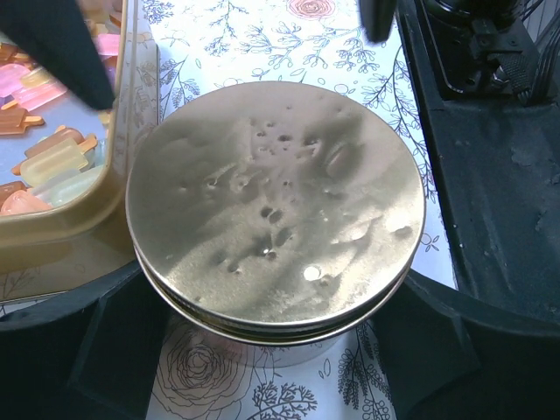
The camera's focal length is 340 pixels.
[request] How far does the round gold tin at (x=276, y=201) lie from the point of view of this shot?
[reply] Approximately 8.9 centimeters
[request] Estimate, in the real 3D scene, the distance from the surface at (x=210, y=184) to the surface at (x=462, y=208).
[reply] Approximately 13.9 centimeters
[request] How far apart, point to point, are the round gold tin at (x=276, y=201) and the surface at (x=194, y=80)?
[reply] Approximately 16.0 centimeters
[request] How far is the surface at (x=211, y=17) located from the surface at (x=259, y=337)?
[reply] Approximately 25.2 centimeters
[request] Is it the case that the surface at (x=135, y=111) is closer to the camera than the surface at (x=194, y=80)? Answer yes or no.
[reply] Yes
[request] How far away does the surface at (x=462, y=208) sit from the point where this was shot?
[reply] Approximately 17.3 centimeters
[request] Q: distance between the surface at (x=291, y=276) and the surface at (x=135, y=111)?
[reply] Approximately 10.5 centimeters
